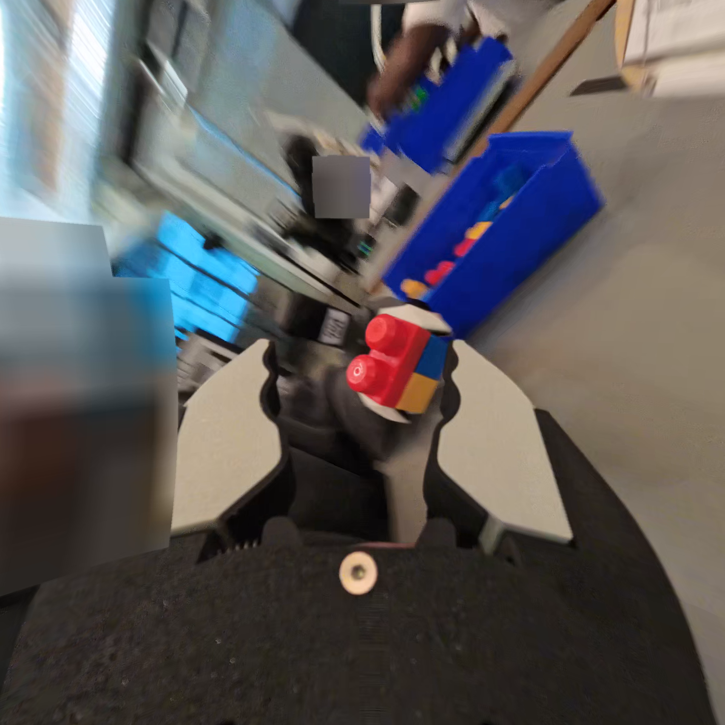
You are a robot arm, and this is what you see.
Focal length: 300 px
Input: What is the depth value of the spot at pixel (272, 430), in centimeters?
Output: Somewhere near 8.0 cm.
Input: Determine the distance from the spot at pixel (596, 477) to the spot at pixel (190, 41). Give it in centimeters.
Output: They're about 488.0 cm apart.
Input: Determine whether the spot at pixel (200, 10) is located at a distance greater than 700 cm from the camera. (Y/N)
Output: N
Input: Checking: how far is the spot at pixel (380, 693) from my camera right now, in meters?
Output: It's about 0.038 m away.
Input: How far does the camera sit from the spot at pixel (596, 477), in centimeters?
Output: Somewhere near 6.9 cm.
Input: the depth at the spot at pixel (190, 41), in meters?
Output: Looks like 3.133 m.
